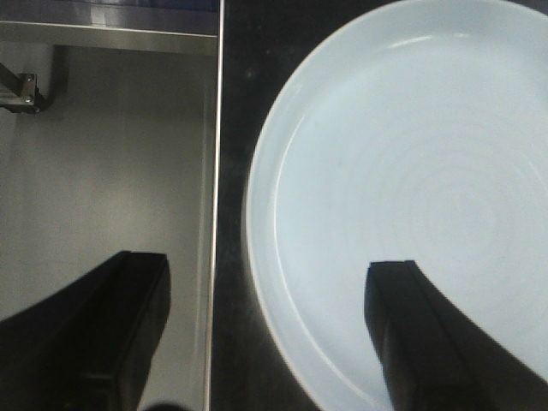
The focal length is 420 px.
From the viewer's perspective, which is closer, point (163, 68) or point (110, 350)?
point (110, 350)

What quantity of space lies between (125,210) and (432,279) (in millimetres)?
842

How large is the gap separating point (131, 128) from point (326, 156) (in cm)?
86.3

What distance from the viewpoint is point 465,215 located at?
186 mm

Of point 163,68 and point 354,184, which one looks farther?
point 163,68

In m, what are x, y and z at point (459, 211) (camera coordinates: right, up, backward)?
(0.084, -0.011, -0.186)

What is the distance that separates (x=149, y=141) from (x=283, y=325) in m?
0.868

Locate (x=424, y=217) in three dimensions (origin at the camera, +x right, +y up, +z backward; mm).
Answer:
(68, -13, -184)

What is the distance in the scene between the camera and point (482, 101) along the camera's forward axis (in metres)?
0.196

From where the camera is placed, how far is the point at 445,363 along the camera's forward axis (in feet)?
0.248

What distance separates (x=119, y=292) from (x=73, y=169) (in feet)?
3.055

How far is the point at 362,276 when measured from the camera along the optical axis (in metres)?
0.177

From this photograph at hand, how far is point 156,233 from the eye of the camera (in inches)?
36.71

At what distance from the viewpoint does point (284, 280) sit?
16.9cm

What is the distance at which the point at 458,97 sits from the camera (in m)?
0.195

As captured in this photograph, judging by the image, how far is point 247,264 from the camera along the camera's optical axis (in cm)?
17.6

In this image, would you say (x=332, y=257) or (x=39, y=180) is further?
(x=39, y=180)

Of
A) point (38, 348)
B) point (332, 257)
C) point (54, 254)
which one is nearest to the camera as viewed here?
point (38, 348)

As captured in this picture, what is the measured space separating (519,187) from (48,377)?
0.640ft

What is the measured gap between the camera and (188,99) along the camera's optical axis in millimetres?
1003

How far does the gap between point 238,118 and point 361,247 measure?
2.99 inches

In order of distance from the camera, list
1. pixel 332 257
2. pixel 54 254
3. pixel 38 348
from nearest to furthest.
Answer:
1. pixel 38 348
2. pixel 332 257
3. pixel 54 254

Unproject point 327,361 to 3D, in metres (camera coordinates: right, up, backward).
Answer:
(0.024, -0.067, -0.164)
